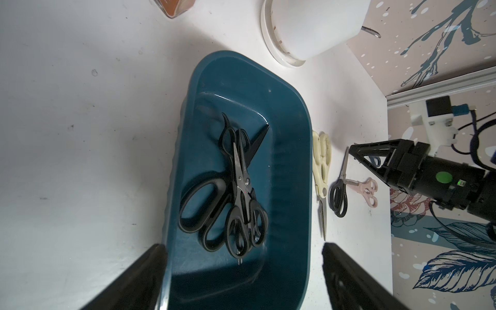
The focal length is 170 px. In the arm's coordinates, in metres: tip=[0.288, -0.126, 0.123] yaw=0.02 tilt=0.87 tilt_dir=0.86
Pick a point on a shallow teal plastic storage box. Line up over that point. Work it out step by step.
Shallow teal plastic storage box: at (235, 87)
Where the gripper would land: (181, 216)
Error right in the image ≈ 0.049 m
Error up in the image ≈ 0.136 m
Image right, in the arm's axes = (cos(yaw), sin(yaw)) = (cos(0.02), sin(0.02)) = (1.000, 0.020)
Image up, in the arm's axes = (-sin(yaw), cos(yaw)) = (-0.020, 1.000)
Move = error right · image right + error up · image up = 0.049 · (1.000, 0.020) + 0.136 · (-0.020, 1.000) = (0.046, 0.137) m
New position = tip + move = (0.288, -0.126) + (0.046, 0.137) = (0.334, 0.011) m
Distance to move = √(0.046² + 0.137²) = 0.145 m
Lined up already (within 0.02 m)? 0.145 ≥ 0.02, so no
